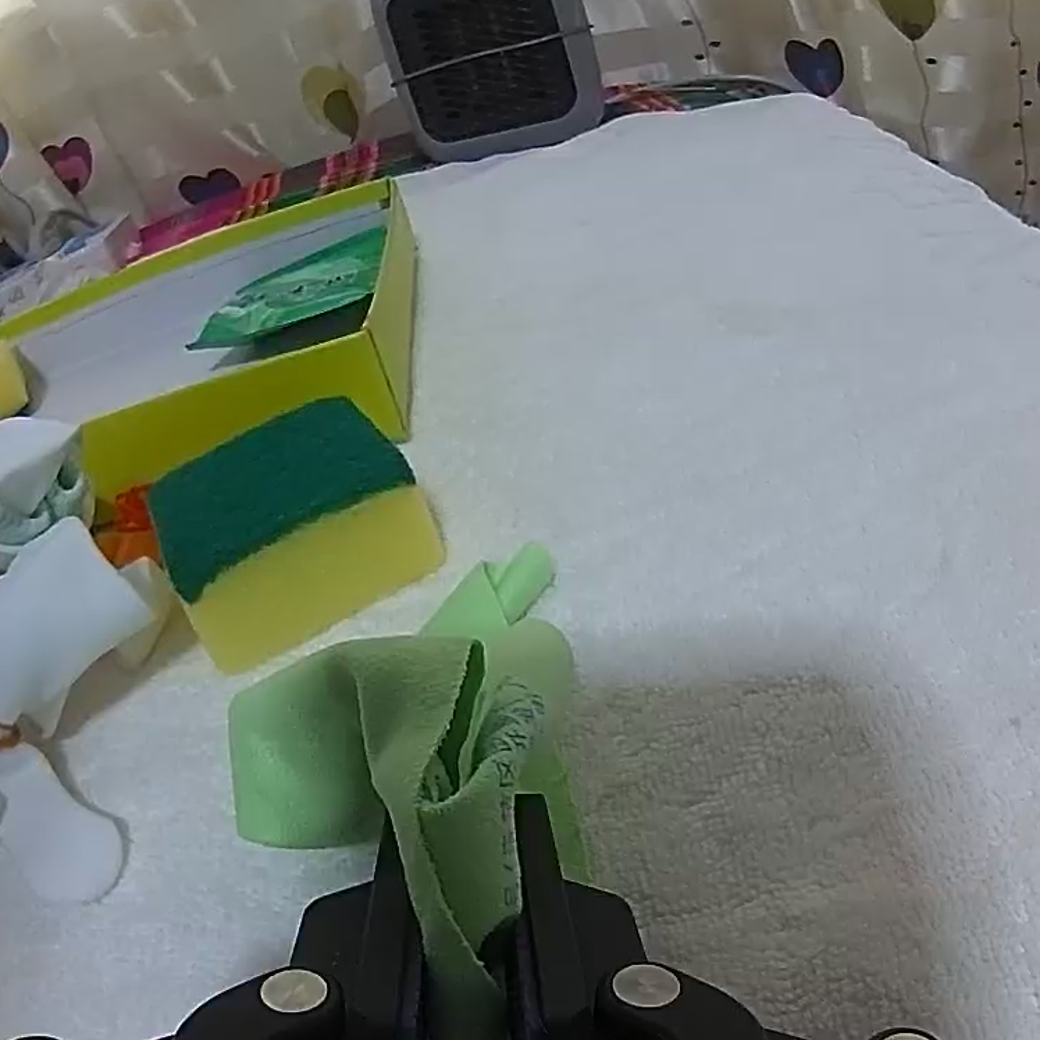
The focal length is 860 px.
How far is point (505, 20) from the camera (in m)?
0.389
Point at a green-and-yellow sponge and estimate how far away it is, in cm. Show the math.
Position in the image: (294, 523)
Edge pixels: (175, 588), (408, 467)
Apparent size = sqrt((408 - 175)^2 + (588 - 467)^2) = 263 px
True size: about 5.3 cm
Distance from the camera = focal length * true size / apparent size = 860 * 5.3 / 263 = 17.3 cm
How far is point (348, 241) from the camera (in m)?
0.312
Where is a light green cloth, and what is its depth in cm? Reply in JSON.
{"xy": [426, 730], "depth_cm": 10.8}
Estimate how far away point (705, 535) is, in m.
0.170
